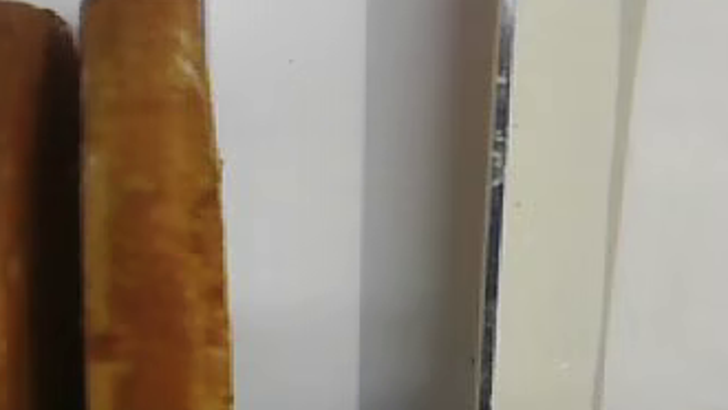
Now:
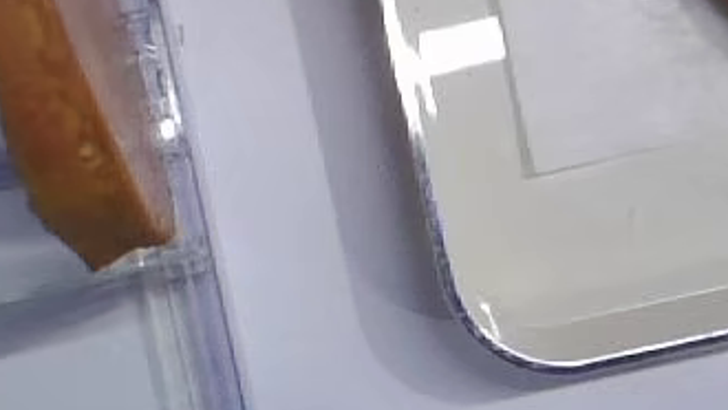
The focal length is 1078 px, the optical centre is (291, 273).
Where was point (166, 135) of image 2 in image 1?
hidden
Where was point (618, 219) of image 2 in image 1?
out of view
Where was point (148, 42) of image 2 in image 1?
hidden
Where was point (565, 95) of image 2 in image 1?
[663, 337]
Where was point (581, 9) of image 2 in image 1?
[713, 241]
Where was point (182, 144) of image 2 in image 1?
hidden
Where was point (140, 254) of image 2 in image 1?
out of view
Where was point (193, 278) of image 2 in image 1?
out of view
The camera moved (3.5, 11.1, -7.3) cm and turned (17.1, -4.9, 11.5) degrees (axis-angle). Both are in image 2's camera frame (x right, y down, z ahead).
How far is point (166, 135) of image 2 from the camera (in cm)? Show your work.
Same point in image 1: hidden, so can't triangulate
Depth by eye ≈ 28.4 cm
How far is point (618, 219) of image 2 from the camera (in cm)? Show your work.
Same point in image 1: out of view, so can't triangulate
Depth by eye ≈ 29.0 cm
